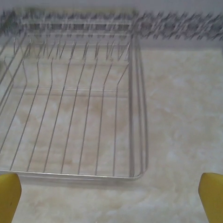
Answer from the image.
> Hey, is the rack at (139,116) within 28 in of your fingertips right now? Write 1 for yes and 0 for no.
1
